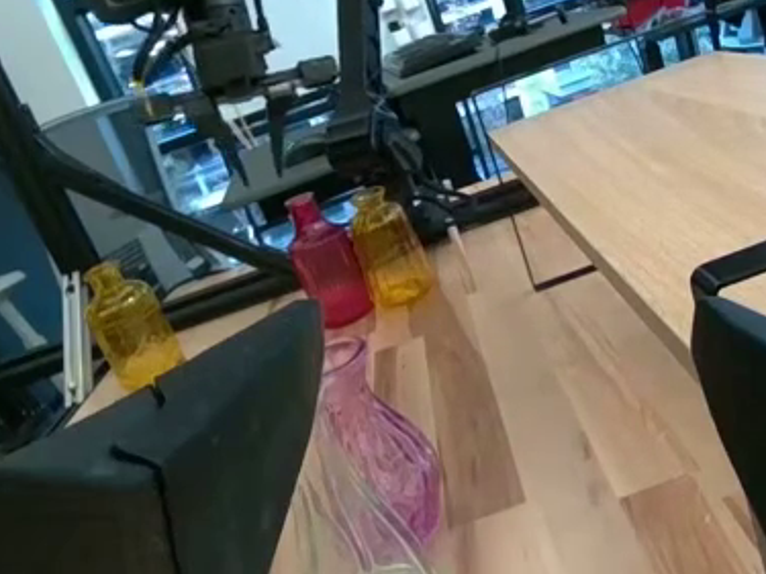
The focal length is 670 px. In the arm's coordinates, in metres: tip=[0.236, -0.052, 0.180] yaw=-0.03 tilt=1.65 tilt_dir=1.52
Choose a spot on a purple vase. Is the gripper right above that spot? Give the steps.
Purple vase: pixel (387, 446)
Where the gripper would land: (593, 569)
Error right in the picture ≈ -0.117 m
Error up in the picture ≈ 0.276 m
Picture right, in the arm's axes = (cos(yaw), sin(yaw)) = (cos(-0.03), sin(-0.03)) = (1.000, -0.030)
Picture up, in the arm's axes = (-sin(yaw), cos(yaw)) = (0.030, 1.000)
Move = error right × picture right + error up × picture up = -0.117 × (1.000, -0.030) + 0.276 × (0.030, 1.000) = (-0.109, 0.280) m
Goal = tip + move = (0.236, -0.052) + (-0.109, 0.280) = (0.127, 0.228) m
Length of the move = √((-0.109)² + 0.280²) = 0.300 m
Lined up (within 0.02 m)? 0.300 ≥ 0.02, so no
